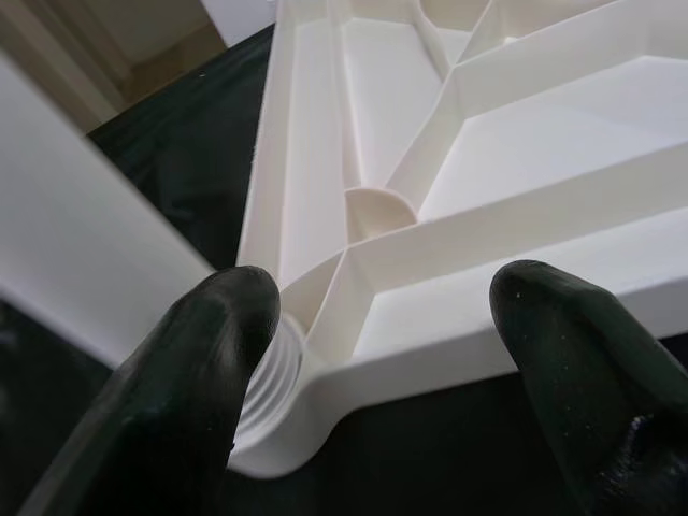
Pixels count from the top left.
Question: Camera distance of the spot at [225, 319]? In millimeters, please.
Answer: 71 millimeters

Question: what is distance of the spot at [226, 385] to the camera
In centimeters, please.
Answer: 7.0 centimeters

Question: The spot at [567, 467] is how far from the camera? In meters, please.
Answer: 0.072 meters

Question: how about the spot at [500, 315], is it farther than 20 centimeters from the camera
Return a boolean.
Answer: false

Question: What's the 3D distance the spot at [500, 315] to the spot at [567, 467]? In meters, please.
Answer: 0.034 meters

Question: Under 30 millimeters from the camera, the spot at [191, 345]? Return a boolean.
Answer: false

